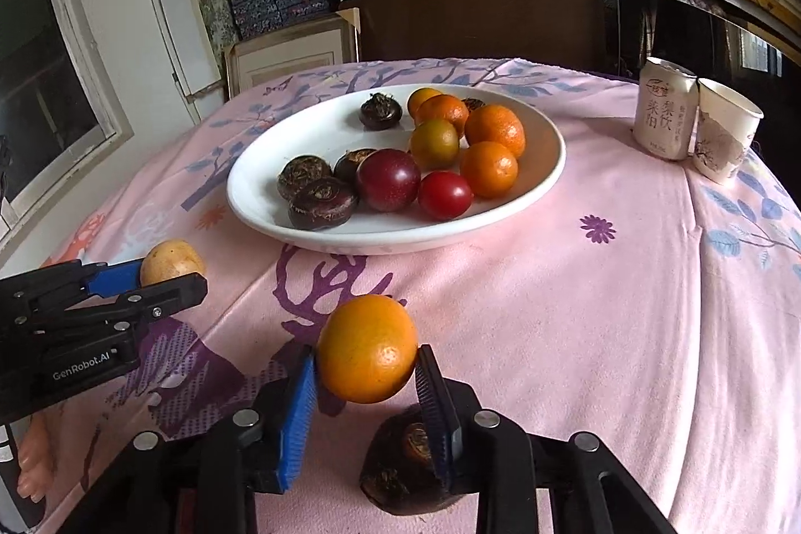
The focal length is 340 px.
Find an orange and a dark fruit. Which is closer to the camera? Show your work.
Orange: at (366, 347), depth ~ 10.9 cm
Dark fruit: at (388, 176), depth ~ 19.3 cm
Comparison: 10.9 < 19.3
Closer to the camera: orange
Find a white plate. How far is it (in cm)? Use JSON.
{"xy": [327, 129], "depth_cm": 32.2}
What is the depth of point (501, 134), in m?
0.20
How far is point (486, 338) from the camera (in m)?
0.15
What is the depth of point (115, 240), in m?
0.29
